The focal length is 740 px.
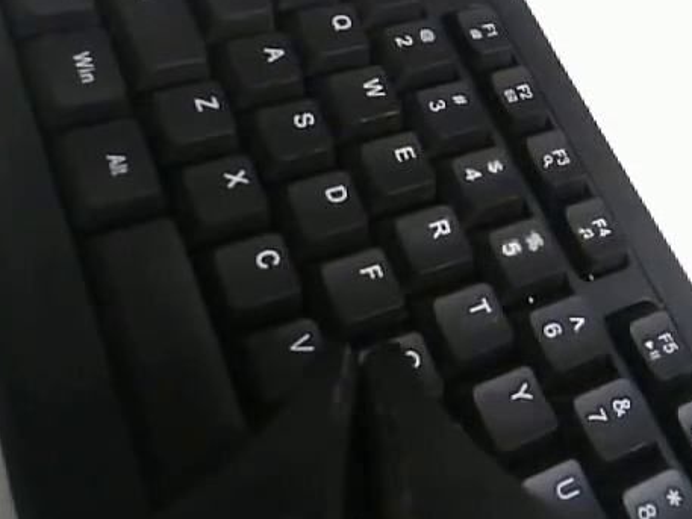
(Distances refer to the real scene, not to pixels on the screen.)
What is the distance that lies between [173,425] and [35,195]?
0.175ft

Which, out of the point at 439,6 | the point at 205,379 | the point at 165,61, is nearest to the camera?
the point at 205,379

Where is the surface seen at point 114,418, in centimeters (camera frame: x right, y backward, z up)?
(-4.1, -13.5, -2.8)

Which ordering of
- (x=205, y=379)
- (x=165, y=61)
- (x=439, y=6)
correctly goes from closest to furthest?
(x=205, y=379)
(x=165, y=61)
(x=439, y=6)

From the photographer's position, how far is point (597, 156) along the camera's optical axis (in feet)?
0.60

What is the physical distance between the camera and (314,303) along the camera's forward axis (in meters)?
0.15

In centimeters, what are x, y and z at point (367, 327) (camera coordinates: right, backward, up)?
(0.4, -14.9, -1.4)

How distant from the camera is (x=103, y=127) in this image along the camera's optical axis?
0.15 metres

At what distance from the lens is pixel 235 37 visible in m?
0.17

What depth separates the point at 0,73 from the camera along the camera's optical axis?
15.6 centimetres

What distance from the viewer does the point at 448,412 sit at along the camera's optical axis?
149 mm

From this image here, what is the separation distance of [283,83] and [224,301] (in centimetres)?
5.3

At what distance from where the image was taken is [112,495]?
0.13 meters

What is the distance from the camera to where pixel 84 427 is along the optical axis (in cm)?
13.4

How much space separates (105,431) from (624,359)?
0.11 m

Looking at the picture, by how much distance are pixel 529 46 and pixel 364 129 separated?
0.06 m

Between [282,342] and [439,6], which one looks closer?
[282,342]

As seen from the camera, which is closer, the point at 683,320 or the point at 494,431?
the point at 494,431

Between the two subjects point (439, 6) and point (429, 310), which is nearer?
point (429, 310)

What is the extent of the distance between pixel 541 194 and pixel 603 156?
0.90 inches

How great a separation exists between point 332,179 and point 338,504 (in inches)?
3.81

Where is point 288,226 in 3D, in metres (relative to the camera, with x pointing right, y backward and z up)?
(-0.012, -0.155, 0.007)

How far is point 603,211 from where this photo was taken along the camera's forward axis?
174 millimetres
